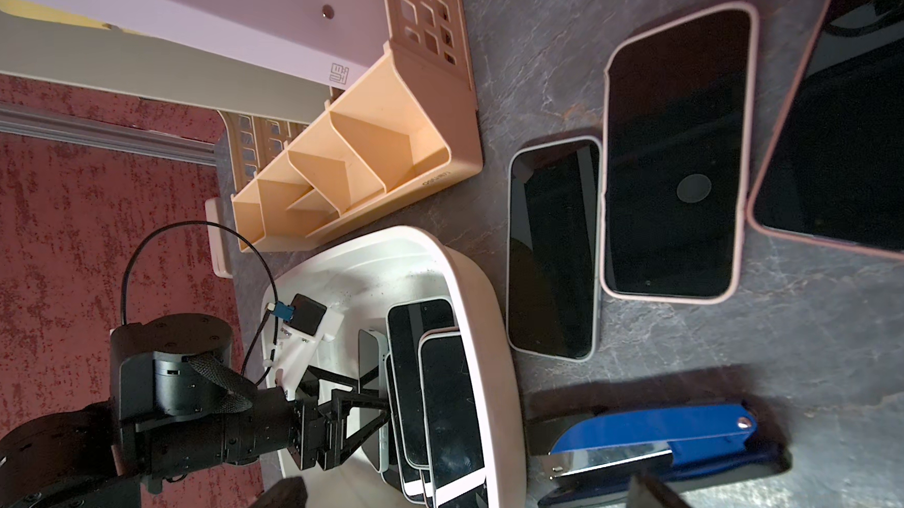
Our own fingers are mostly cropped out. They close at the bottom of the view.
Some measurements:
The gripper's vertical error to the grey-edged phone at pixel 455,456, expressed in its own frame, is 162 mm down.
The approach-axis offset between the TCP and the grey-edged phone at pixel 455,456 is 153 mm.
